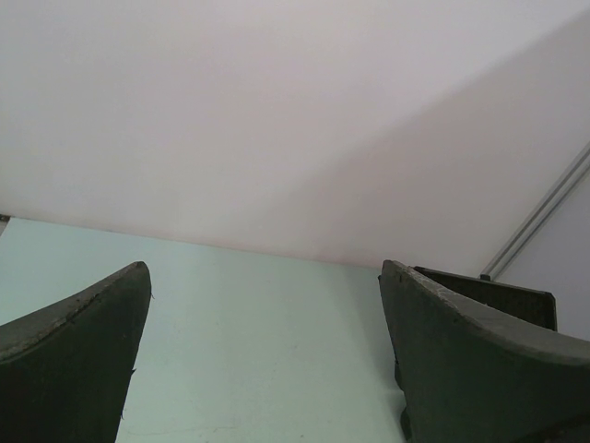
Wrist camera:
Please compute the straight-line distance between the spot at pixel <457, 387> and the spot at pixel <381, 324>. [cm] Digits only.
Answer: 77.1
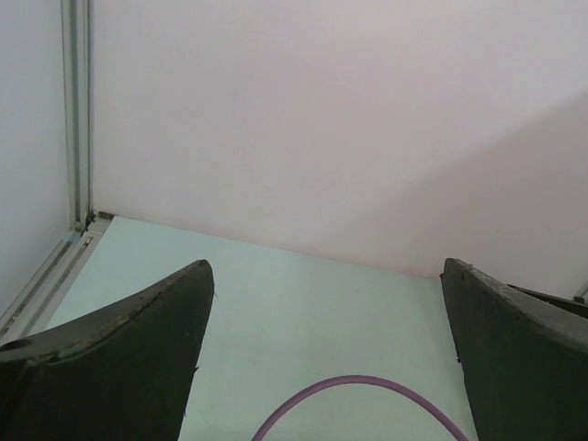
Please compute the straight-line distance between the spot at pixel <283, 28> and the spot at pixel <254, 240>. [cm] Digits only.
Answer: 42.1
